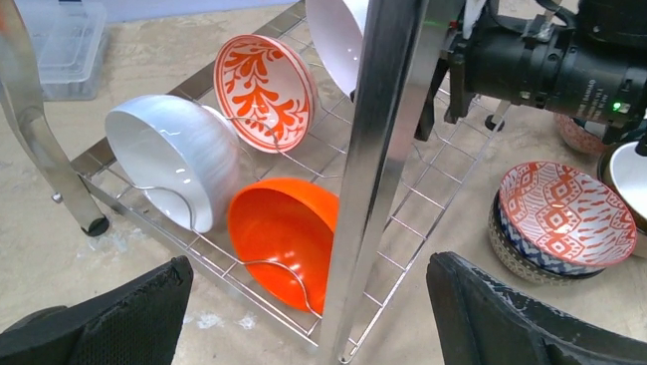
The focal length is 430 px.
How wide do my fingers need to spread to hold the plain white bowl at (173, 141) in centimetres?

10.6

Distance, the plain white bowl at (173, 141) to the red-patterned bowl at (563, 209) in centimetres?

36.3

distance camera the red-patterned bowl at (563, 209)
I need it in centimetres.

42.0

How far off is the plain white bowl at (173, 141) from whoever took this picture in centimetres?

30.2

